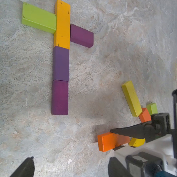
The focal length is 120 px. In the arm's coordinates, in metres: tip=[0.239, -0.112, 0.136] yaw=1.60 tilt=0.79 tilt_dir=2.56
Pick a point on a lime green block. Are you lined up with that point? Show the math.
Lime green block: at (39, 18)
Spot straight below the gripper: (35, 136)
Error right in the image ≈ -0.007 m, ignoring height (the point only appears right of the landing spot because of the viewpoint)
Error up in the image ≈ 0.188 m
Image right, in the arm's axes = (cos(yaw), sin(yaw)) = (cos(1.60), sin(1.60)) = (-0.029, 1.000)
Image up, in the arm's axes = (-sin(yaw), cos(yaw)) = (-1.000, -0.029)
Move = error right × image right + error up × image up = -0.007 × (-0.029, 1.000) + 0.188 × (-1.000, -0.029) = (-0.188, -0.012) m
New position = tip + move = (0.239, -0.112) + (-0.188, -0.012) = (0.051, -0.124) m
Distance to move = √((-0.188)² + (-0.012)²) = 0.188 m
Lined up (within 0.02 m)? 0.188 ≥ 0.02, so no
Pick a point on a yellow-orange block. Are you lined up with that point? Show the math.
Yellow-orange block: at (62, 23)
Spot straight below the gripper: (35, 136)
Error right in the image ≈ 0.037 m
Error up in the image ≈ 0.194 m
Image right, in the arm's axes = (cos(yaw), sin(yaw)) = (cos(1.60), sin(1.60)) = (-0.029, 1.000)
Image up, in the arm's axes = (-sin(yaw), cos(yaw)) = (-1.000, -0.029)
Move = error right × image right + error up × image up = 0.037 × (-0.029, 1.000) + 0.194 × (-1.000, -0.029) = (-0.195, 0.031) m
New position = tip + move = (0.239, -0.112) + (-0.195, 0.031) = (0.044, -0.081) m
Distance to move = √((-0.195)² + 0.031²) = 0.197 m
Lined up (within 0.02 m)? 0.197 ≥ 0.02, so no
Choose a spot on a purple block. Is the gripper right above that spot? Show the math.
Purple block: at (81, 35)
Spot straight below the gripper: (35, 136)
Error right in the image ≈ 0.081 m
Error up in the image ≈ 0.186 m
Image right, in the arm's axes = (cos(yaw), sin(yaw)) = (cos(1.60), sin(1.60)) = (-0.029, 1.000)
Image up, in the arm's axes = (-sin(yaw), cos(yaw)) = (-1.000, -0.029)
Move = error right × image right + error up × image up = 0.081 × (-0.029, 1.000) + 0.186 × (-1.000, -0.029) = (-0.188, 0.076) m
New position = tip + move = (0.239, -0.112) + (-0.188, 0.076) = (0.051, -0.036) m
Distance to move = √((-0.188)² + 0.076²) = 0.203 m
Lined up (within 0.02 m)? 0.203 ≥ 0.02, so no
